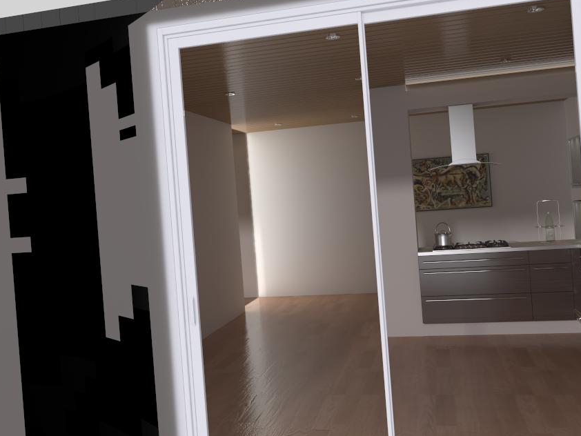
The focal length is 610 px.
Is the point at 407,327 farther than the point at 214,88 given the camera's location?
Yes

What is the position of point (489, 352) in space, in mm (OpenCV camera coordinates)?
(1860, 1260, 5762)

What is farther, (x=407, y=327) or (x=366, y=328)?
(x=366, y=328)

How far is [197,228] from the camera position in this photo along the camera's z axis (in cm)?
730

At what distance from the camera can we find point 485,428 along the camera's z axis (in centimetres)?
400

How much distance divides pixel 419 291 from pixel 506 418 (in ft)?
8.21

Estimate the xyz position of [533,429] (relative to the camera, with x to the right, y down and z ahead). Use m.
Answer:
(1.54, 1.34, 3.93)

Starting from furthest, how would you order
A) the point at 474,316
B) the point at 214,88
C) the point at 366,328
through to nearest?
the point at 366,328 → the point at 474,316 → the point at 214,88

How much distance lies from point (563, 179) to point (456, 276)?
3.58 m

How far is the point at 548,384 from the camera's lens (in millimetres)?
4756

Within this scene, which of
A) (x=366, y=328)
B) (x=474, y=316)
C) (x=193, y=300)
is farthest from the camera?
(x=366, y=328)

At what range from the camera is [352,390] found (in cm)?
497

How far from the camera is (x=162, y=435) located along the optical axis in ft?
11.7

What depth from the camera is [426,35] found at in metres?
4.47

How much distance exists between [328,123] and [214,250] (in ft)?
9.94

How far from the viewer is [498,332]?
6419 millimetres

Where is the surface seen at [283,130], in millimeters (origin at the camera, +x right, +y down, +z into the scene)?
(-118, -1421, 9842)

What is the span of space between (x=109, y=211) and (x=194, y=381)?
110 cm

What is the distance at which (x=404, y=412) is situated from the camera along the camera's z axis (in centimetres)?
440

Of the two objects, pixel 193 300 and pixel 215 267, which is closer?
pixel 193 300

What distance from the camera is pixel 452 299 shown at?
6434 mm

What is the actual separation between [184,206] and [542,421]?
271cm

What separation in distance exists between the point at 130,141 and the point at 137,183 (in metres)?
0.25
